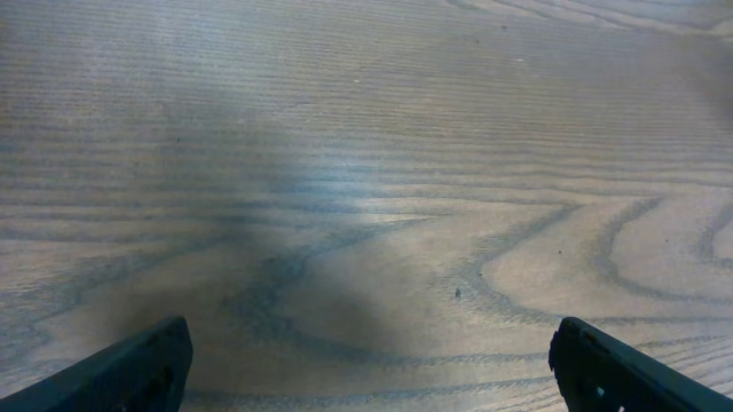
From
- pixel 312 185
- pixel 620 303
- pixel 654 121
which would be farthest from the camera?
pixel 654 121

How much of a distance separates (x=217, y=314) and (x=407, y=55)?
0.20 m

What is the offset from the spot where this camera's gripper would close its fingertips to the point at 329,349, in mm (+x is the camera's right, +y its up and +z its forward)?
(-16, -29, 68)

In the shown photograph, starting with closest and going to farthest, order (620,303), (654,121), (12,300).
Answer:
(12,300)
(620,303)
(654,121)

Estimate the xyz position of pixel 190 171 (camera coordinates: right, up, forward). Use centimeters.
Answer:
(-8.6, 1.7, 17.8)

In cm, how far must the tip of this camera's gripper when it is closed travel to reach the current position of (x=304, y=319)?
7.7

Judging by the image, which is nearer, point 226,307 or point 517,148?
point 226,307

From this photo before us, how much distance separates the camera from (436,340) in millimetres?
179

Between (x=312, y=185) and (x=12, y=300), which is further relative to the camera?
(x=312, y=185)

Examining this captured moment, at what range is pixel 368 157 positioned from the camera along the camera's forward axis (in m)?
0.21

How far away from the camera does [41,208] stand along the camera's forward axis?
0.15 metres

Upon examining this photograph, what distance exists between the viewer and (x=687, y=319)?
229mm

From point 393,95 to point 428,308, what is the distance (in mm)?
132

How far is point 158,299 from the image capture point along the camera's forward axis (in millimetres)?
152

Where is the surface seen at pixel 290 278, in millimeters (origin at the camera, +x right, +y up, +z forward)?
(-36, -33, 171)

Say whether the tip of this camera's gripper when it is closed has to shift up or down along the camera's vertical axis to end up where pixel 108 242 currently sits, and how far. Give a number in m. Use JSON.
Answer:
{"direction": "up", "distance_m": 0.019}

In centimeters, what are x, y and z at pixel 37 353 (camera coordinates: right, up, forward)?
(-12.1, -5.3, 13.4)

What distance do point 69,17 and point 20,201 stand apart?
0.350ft

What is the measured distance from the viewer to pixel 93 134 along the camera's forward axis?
172mm

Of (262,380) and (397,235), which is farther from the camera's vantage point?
(397,235)

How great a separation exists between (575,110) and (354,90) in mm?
177

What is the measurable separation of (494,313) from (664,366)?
13.0 centimetres

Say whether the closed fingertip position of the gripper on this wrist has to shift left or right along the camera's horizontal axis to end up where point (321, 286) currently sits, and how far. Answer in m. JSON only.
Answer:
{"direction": "left", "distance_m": 0.021}

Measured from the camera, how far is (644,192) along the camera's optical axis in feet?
0.88

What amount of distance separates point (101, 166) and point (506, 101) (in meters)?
0.25

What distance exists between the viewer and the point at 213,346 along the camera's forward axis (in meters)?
0.15

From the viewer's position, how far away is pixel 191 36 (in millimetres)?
211
